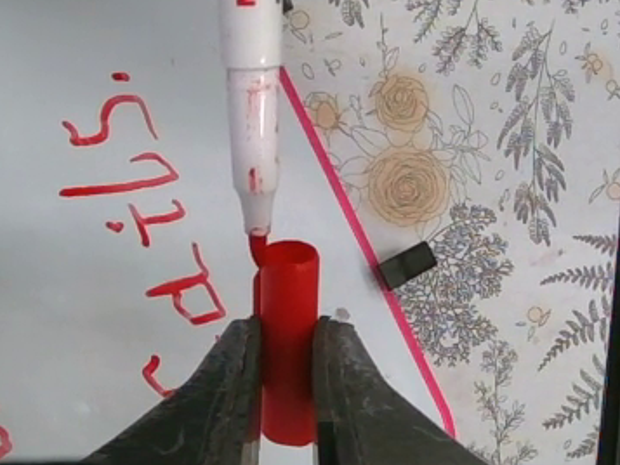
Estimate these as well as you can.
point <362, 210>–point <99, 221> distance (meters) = 0.151
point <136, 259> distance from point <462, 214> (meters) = 0.177
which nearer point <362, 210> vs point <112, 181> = point <112, 181>
